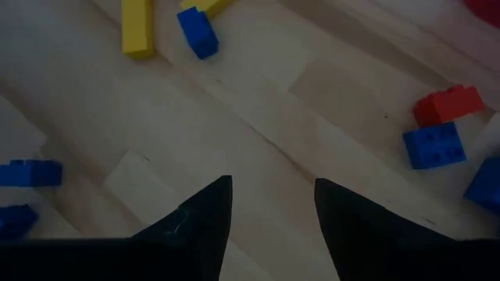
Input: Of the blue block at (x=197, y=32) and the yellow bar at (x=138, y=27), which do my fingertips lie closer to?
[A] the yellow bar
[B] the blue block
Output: B
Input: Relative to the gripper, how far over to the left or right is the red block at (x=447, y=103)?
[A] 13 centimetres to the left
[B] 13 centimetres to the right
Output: B
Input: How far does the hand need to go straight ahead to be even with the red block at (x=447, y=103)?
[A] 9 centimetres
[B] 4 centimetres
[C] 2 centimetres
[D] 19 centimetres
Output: A
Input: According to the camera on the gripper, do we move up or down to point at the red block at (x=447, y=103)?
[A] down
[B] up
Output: B
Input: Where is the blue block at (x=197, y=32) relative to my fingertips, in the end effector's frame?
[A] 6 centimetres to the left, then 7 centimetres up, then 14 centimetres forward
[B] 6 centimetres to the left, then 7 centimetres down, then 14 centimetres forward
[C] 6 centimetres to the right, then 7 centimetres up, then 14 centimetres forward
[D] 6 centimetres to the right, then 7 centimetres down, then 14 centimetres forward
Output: A
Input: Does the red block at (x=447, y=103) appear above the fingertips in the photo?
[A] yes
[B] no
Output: A
